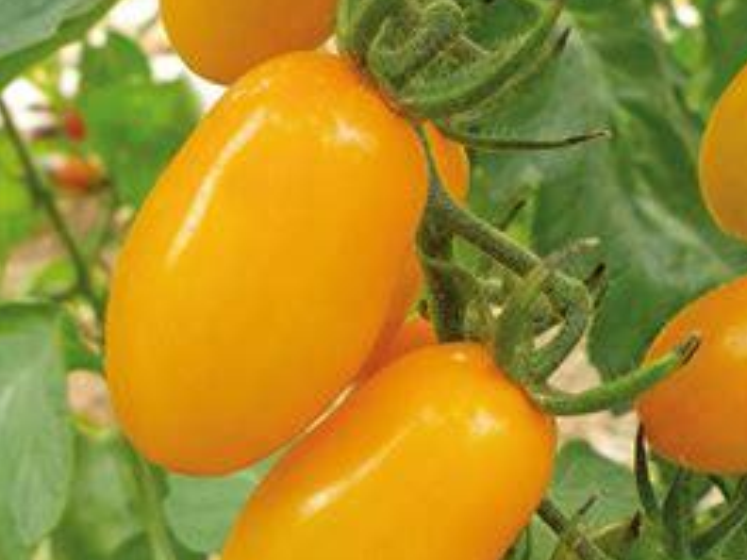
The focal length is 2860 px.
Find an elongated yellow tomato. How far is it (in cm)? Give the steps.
Location: (261, 264)
Opposite edges: (162, 465), (357, 69)
Span in pixels = √((357 − 162)² + (465 − 69)²) = 441 px
Physical span ≈ 4.1 cm
Depth = focal length × physical span ÷ span in pixels = 2860 × 4.1 ÷ 441 = 26.6 cm
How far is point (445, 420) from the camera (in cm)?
27.5
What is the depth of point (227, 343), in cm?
26.8
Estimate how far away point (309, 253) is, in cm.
26.6
